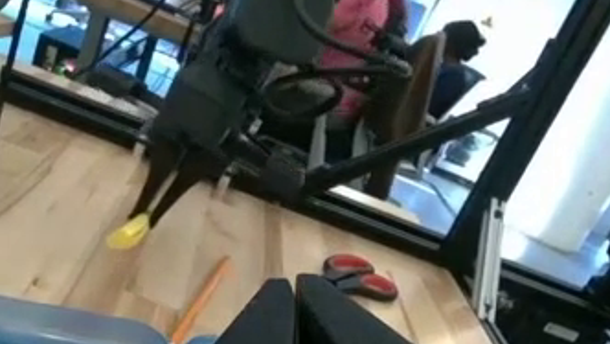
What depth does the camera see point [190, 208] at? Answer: approximately 0.622 meters
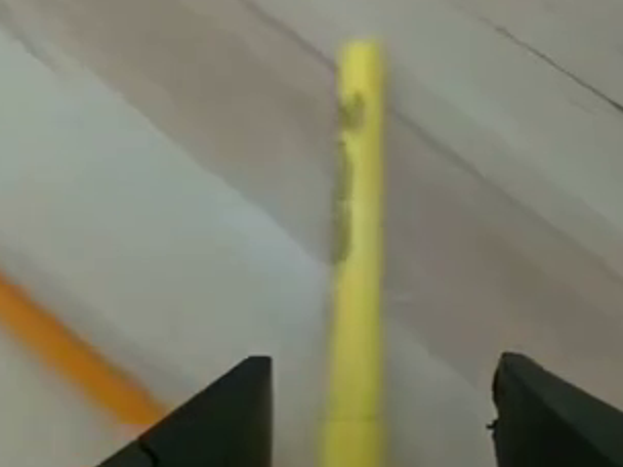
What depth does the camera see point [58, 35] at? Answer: approximately 0.151 meters
